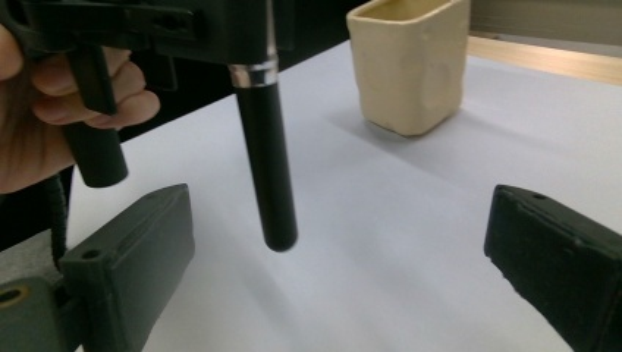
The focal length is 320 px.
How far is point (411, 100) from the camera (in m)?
0.27
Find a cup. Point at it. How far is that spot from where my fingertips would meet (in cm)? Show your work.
Where the fingertips would meet: pixel (335, 194), depth ≈ 11.2 cm
Cup: pixel (408, 33), depth ≈ 23.6 cm
Forward = object depth − fingertip depth = 23.6 − 11.2 = 12.4 cm
Right of the fingertips ≈ 6.4 cm
Down from the fingertips ≈ -11.2 cm
Distance = √(forward² + right² + down²) = √(12.4² + 6.4² + (-11.2)²) = 17.9 cm
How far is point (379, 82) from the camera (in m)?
0.28
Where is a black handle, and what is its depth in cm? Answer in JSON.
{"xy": [257, 99], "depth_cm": 11.0}
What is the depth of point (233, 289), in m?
0.22
